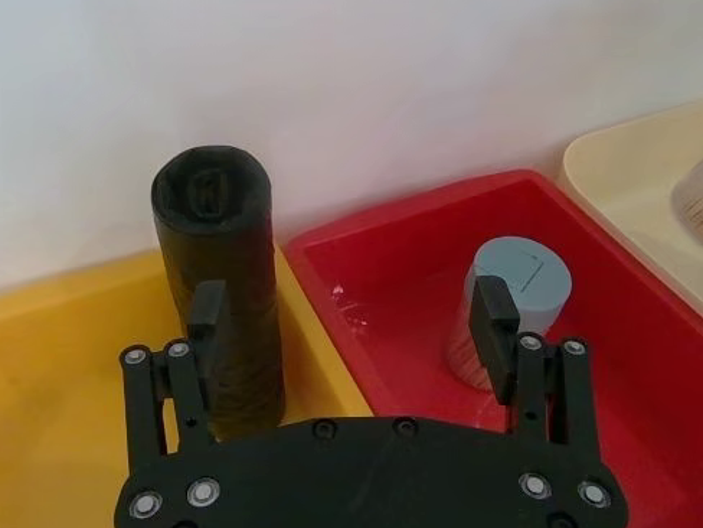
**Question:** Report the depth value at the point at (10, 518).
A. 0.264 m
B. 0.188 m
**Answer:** A.

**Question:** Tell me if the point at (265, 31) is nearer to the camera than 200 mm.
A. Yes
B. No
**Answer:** B.

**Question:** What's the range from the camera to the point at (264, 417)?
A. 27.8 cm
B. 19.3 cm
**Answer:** A.

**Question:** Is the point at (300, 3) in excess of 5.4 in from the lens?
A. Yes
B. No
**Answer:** A.

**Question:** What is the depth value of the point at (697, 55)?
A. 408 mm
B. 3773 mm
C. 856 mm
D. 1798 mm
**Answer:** A.

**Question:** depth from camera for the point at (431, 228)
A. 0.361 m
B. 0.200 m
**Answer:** A.

